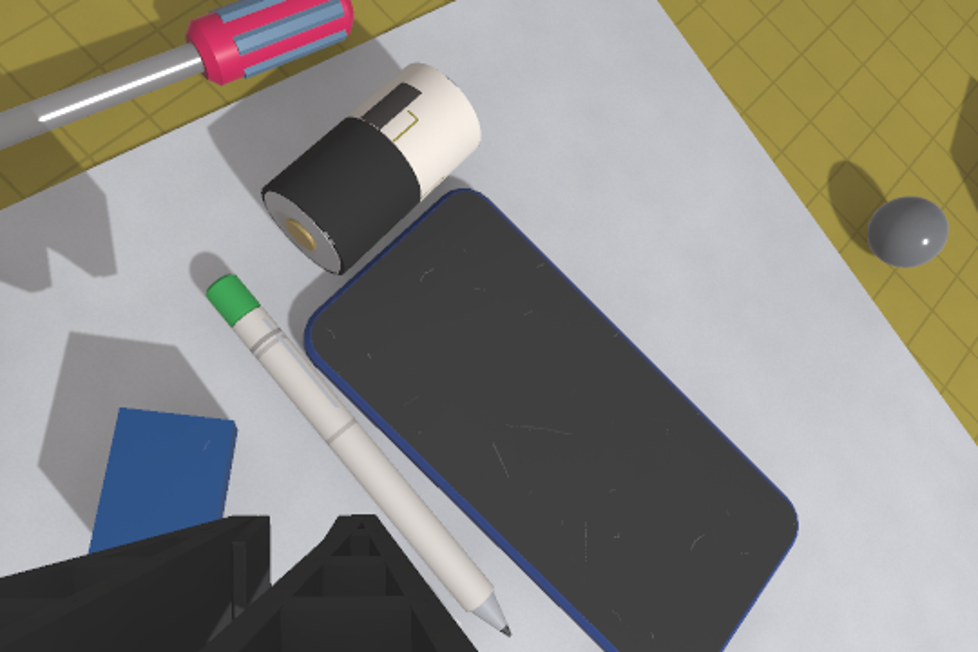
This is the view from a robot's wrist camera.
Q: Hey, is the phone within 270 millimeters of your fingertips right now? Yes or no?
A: Yes
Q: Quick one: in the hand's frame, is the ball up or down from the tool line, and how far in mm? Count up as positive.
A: +70
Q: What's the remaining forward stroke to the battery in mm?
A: 79
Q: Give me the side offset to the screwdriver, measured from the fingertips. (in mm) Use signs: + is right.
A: -48
